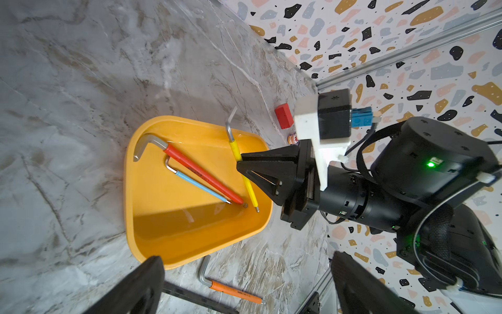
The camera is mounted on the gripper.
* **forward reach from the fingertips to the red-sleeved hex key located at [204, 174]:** 186 millimeters
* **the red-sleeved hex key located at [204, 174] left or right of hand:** Left
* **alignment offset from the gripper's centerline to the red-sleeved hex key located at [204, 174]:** 71 millimeters left, 57 millimeters down
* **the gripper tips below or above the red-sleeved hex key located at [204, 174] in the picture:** Below
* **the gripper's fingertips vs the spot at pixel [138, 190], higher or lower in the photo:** Lower
